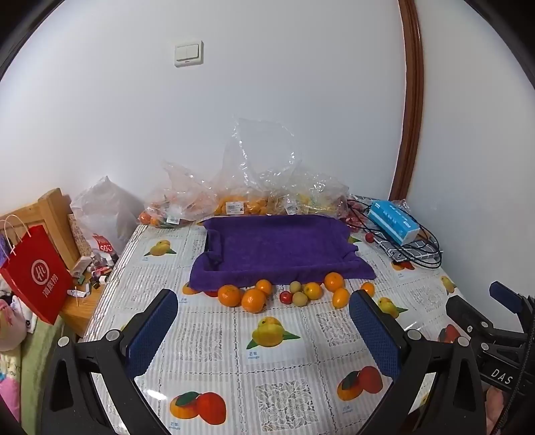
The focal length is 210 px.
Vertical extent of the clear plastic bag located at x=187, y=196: 16.6 centimeters
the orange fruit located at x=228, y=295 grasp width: 4.1 centimeters
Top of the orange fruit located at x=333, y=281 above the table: 2.8 centimeters
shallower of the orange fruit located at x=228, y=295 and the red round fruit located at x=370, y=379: The red round fruit
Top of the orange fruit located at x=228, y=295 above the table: 3.0 centimeters
